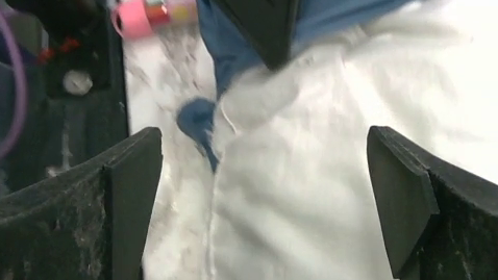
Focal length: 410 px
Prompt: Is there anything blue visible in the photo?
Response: Yes, there is.

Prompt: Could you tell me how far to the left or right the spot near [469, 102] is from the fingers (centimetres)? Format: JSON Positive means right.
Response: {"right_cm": 9}

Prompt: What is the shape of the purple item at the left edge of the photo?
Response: It is a thin, curved strand.

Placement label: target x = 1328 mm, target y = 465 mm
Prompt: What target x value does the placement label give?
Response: 1328 mm

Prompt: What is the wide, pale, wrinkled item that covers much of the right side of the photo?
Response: It appears to be a piece of whitish fabric.

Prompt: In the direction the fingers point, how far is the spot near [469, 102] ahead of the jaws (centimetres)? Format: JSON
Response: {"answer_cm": 3}

